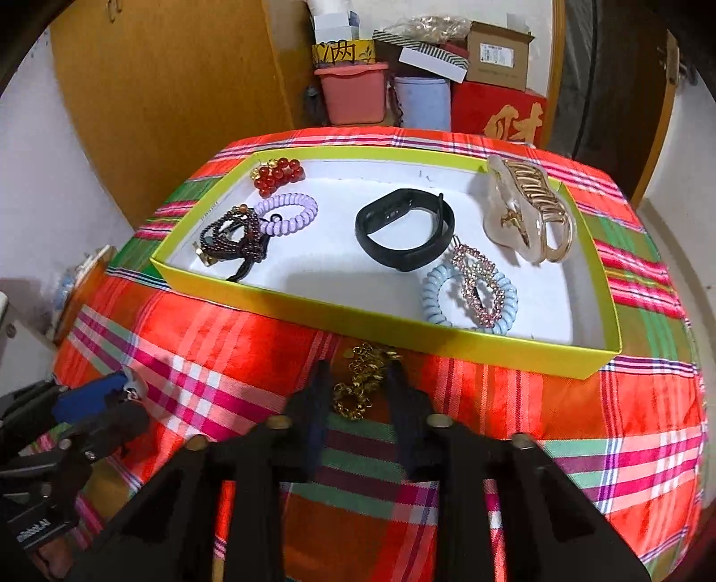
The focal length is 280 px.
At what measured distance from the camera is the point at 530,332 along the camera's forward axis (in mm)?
128

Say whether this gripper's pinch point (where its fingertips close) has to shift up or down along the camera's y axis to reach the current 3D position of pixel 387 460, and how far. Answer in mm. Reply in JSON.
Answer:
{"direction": "down", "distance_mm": 32}

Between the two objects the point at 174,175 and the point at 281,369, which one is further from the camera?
the point at 174,175

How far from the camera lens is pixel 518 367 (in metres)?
0.115

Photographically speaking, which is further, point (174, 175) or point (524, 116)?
point (524, 116)

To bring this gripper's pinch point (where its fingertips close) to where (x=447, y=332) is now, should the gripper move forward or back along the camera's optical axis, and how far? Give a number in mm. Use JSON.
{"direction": "back", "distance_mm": 23}

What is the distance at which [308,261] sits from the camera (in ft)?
0.565

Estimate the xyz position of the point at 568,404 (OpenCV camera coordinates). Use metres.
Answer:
(0.108, 0.053, 0.102)

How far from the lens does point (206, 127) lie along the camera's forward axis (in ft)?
1.787

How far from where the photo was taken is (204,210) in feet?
0.625

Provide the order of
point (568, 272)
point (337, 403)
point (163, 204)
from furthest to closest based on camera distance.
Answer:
1. point (163, 204)
2. point (568, 272)
3. point (337, 403)

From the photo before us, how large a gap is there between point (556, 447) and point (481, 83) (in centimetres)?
105.7

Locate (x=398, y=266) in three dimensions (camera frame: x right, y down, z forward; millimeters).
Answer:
(24, -20, 156)

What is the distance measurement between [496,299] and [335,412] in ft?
0.320

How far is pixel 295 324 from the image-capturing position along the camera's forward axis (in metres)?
0.147

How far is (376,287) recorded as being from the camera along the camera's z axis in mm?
154

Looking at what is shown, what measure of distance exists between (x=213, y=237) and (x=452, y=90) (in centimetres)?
94.9

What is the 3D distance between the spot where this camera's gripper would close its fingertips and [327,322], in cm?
3.0

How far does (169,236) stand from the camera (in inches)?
6.41

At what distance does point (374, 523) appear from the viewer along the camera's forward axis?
0.086 meters

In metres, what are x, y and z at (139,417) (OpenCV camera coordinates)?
(-0.102, 0.055, 0.091)

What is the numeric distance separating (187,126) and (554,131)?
1.753 metres

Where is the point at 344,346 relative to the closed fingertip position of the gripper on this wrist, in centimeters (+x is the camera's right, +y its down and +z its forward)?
(-0.7, -1.3, 0.8)

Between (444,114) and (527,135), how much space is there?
0.385 meters

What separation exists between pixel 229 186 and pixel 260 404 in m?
0.187

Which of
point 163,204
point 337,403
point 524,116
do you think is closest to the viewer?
point 337,403

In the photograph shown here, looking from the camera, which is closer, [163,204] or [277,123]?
[163,204]
